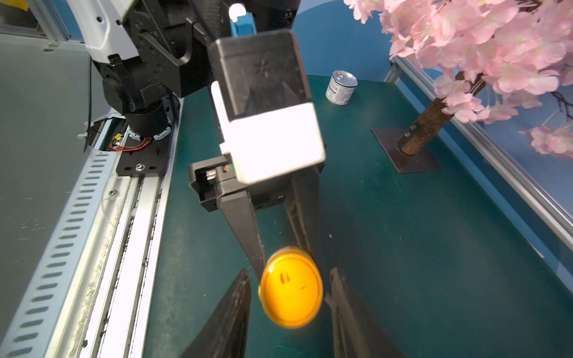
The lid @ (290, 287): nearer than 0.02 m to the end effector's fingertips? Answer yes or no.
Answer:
yes
